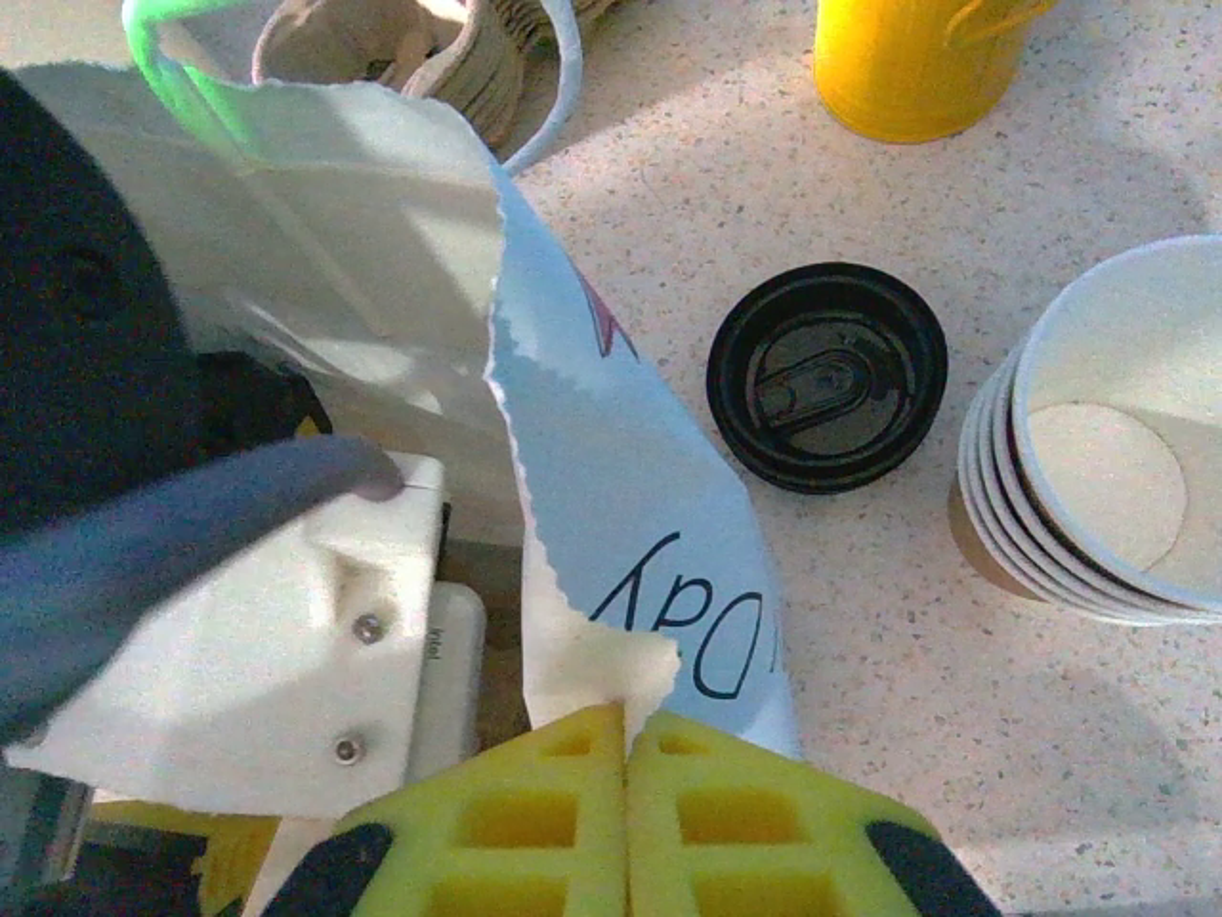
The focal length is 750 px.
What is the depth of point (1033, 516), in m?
0.180
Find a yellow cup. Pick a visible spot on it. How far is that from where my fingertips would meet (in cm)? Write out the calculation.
Where the fingertips would meet: pixel (624, 743), depth ≈ 9.3 cm
Yellow cup: pixel (909, 71), depth ≈ 30.6 cm
Ahead = object depth - fingertip depth = 30.6 - 9.3 = 21.3 cm
Right of the fingertips ≈ 12.1 cm
Down from the fingertips ≈ -19.7 cm
Straight-line distance = √(ahead² + right² + down²) = √(21.3² + 12.1² + (-19.7)²) = 31.4 cm
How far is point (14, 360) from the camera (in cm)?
6.3
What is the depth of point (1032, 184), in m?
0.330
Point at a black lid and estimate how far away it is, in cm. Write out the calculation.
Pixel: (825, 381)
Edge pixels: (707, 378), (946, 378)
Apparent span = 946 - 707 = 239 px
Physical span ≈ 8.9 cm
Distance from the camera = focal length · physical span / apparent span = 750 · 8.9 / 239 = 27.9 cm
